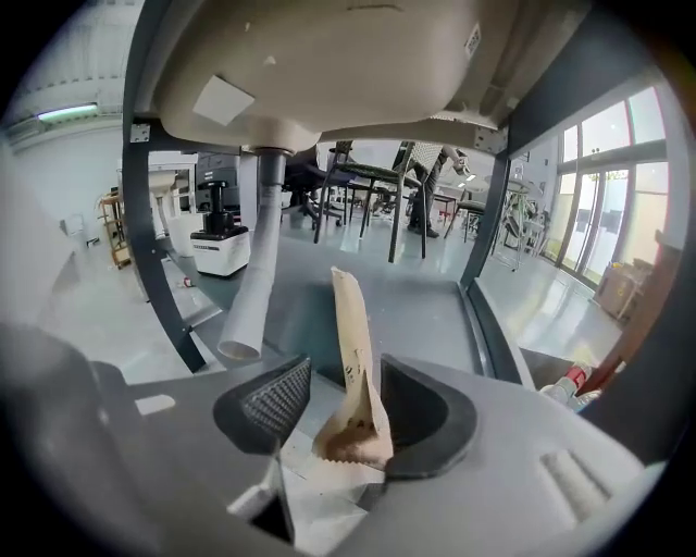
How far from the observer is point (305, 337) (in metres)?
0.148

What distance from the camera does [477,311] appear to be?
19.8cm

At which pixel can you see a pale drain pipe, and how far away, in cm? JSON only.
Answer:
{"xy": [251, 299], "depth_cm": 14.7}

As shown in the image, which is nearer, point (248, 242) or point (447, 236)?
point (248, 242)

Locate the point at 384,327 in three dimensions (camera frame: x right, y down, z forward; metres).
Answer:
(0.045, 0.057, 0.169)

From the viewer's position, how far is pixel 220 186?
0.183 meters

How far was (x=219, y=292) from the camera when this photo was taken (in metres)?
0.185

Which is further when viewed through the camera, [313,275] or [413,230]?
[413,230]

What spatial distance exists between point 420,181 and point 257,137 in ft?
2.172

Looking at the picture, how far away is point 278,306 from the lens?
18.4cm

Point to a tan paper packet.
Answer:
(356,375)

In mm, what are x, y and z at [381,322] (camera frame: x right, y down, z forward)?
(43, 53, 177)

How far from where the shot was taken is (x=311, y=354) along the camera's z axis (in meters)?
0.133

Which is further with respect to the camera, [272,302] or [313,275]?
[313,275]

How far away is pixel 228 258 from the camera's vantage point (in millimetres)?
201

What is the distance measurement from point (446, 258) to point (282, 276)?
1056mm

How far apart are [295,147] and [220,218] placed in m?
0.146

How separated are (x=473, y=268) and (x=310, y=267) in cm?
30.5

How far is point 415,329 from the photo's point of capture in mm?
171

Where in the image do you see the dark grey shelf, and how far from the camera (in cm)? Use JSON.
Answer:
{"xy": [408, 310], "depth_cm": 20.1}
